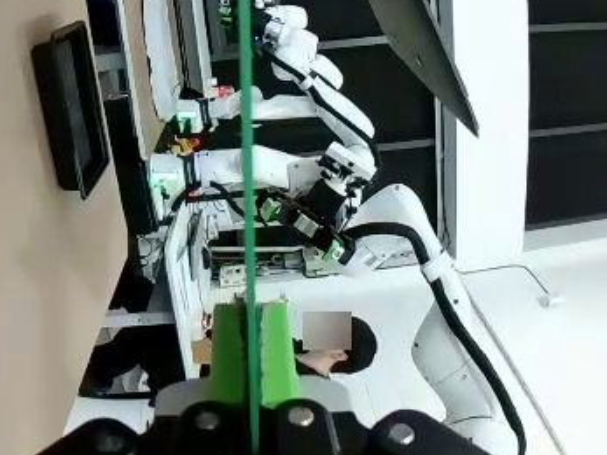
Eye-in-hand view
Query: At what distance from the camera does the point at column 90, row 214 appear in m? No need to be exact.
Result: roughly 0.8 m
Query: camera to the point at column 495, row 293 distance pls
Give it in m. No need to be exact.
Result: roughly 4.9 m
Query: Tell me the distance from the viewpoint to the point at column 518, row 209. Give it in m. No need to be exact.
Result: roughly 5.1 m
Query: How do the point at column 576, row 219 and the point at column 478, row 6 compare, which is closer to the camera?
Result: the point at column 478, row 6
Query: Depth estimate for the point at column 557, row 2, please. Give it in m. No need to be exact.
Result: roughly 4.5 m
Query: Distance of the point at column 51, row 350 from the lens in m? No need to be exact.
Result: roughly 0.6 m
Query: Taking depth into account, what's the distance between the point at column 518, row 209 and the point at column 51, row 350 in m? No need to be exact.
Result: roughly 5.0 m
